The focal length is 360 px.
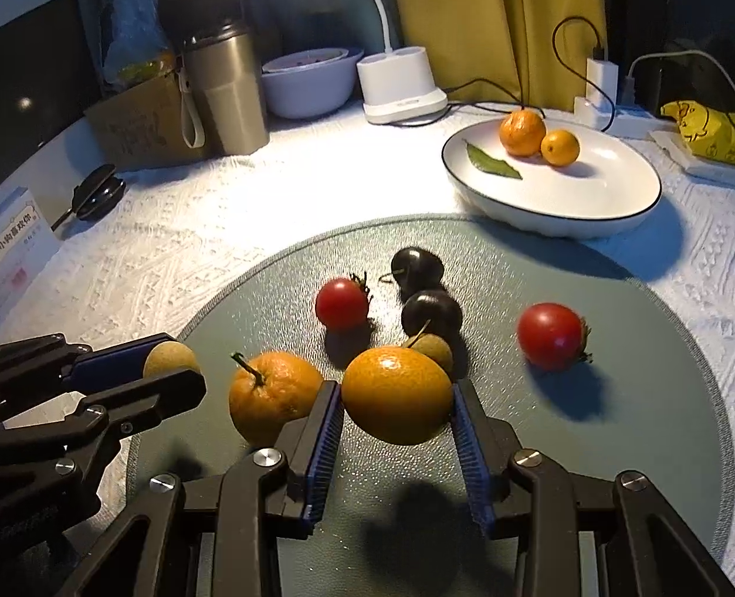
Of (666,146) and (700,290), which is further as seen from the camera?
(666,146)

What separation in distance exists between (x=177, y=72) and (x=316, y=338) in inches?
14.29

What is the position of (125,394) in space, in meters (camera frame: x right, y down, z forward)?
(-0.089, 0.035, 0.107)

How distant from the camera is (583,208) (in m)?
0.22

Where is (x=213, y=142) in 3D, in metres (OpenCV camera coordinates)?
(-0.191, -0.188, 0.382)

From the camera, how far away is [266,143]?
408 mm

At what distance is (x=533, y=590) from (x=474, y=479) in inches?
1.52

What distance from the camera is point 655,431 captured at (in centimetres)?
11.5

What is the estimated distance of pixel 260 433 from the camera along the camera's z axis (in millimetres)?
129

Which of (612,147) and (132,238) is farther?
(132,238)

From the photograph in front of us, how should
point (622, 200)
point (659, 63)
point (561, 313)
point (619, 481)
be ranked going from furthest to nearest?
point (659, 63) > point (622, 200) > point (561, 313) > point (619, 481)

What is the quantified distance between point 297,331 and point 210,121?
0.31 metres

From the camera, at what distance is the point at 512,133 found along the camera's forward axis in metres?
0.27

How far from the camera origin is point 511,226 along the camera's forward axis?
0.741 ft

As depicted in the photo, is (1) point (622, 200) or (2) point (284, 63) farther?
(2) point (284, 63)

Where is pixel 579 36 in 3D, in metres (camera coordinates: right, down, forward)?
(0.241, -0.311, 0.286)

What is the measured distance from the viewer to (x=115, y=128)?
0.40 m

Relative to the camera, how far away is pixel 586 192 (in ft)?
0.77

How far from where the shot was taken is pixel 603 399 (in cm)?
13.4

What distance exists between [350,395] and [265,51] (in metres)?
0.56

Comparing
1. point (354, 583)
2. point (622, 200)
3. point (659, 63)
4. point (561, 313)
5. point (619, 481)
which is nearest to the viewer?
point (619, 481)

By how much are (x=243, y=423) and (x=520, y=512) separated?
107 millimetres

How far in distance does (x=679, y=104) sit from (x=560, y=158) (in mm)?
201
